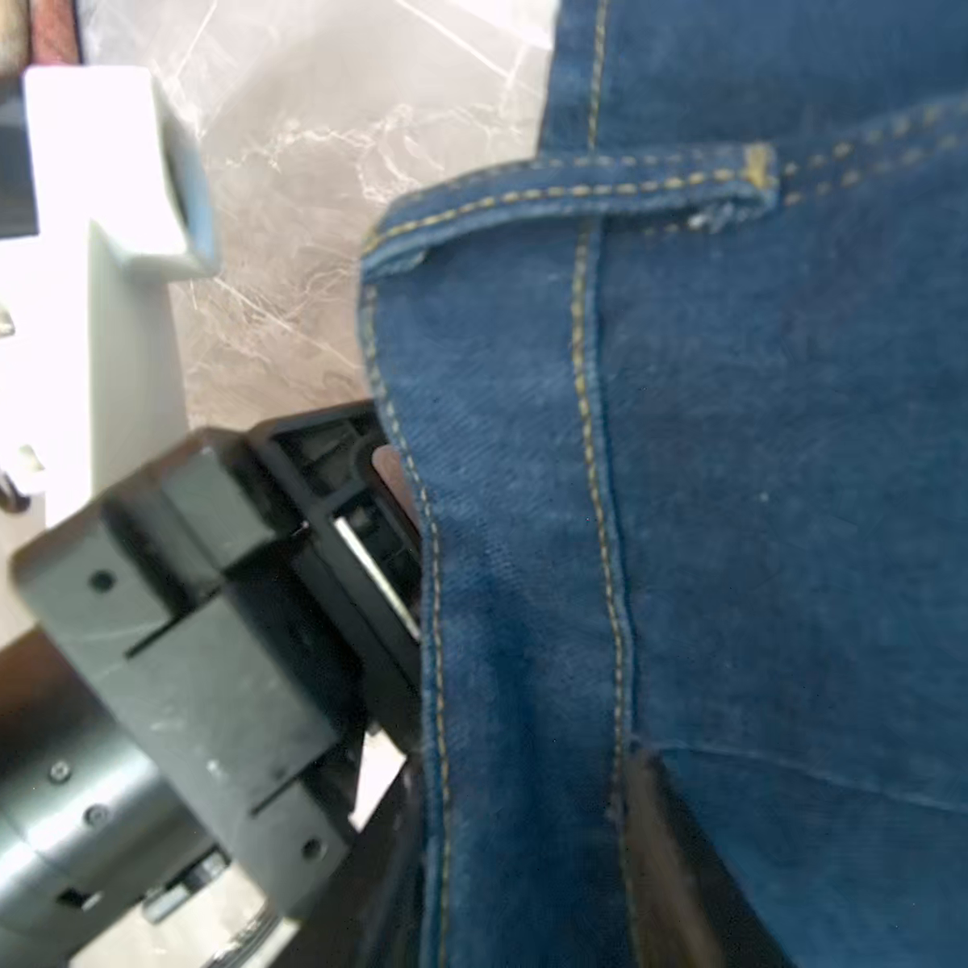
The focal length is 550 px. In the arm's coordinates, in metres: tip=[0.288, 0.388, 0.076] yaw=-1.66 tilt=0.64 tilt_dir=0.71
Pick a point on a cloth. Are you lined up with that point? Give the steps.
Cloth: at (7, 38)
Where the gripper would land if lowered vertically: (568, 728)
Gap right in the picture ≈ -0.264 m
Gap up in the picture ≈ 0.218 m
Picture right, in the arm's axes = (cos(yaw), sin(yaw)) = (cos(-1.66), sin(-1.66)) = (-0.089, -0.996)
Picture up, in the arm's axes = (-sin(yaw), cos(yaw)) = (0.996, -0.089)
Move = gap right × picture right + gap up × picture up = -0.264 × (-0.089, -0.996) + 0.218 × (0.996, -0.089) = (0.241, 0.244) m
Target = tip + move = (0.288, 0.388) + (0.241, 0.244) = (0.529, 0.632) m
Distance to move = √(0.241² + 0.244²) = 0.343 m
Lined up (within 0.02 m)? 0.343 ≥ 0.02, so no
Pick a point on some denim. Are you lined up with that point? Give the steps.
Denim: at (899, 244)
Where the gripper would land if lowered vertically: (568, 728)
Gap right in the picture ≈ 0.054 m
Gap up in the picture ≈ 0.081 m
Picture right, in the arm's axes = (cos(yaw), sin(yaw)) = (cos(-1.66), sin(-1.66)) = (-0.089, -0.996)
Picture up, in the arm's axes = (-sin(yaw), cos(yaw)) = (0.996, -0.089)
Move = gap right × picture right + gap up × picture up = 0.054 × (-0.089, -0.996) + 0.081 × (0.996, -0.089) = (0.076, -0.061) m
Target = tip + move = (0.288, 0.388) + (0.076, -0.061) = (0.364, 0.327) m
Distance to move = √(0.076² + (-0.061)²) = 0.097 m
Lined up (within 0.02 m)? 0.097 ≥ 0.02, so no
